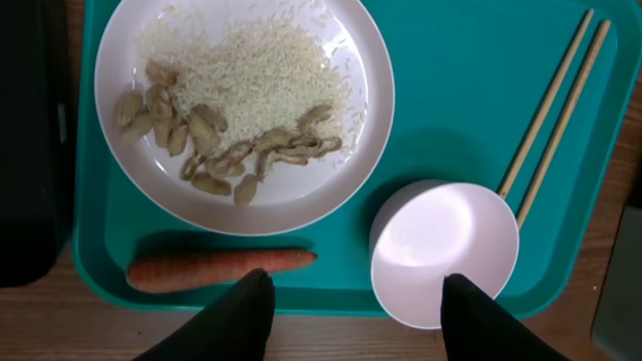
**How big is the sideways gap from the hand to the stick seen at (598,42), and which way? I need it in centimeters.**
20.4 centimetres right

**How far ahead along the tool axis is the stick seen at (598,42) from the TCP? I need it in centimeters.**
25.2 centimetres

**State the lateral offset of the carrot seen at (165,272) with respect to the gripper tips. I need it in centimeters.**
13.0 centimetres left

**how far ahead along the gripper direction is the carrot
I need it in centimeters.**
11.7 centimetres

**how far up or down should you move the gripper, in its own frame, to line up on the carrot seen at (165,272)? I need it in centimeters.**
10.6 centimetres down

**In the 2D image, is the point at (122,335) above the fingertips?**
no

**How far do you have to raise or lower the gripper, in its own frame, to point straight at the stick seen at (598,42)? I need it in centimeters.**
2.4 centimetres up

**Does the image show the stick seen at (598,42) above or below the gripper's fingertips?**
above

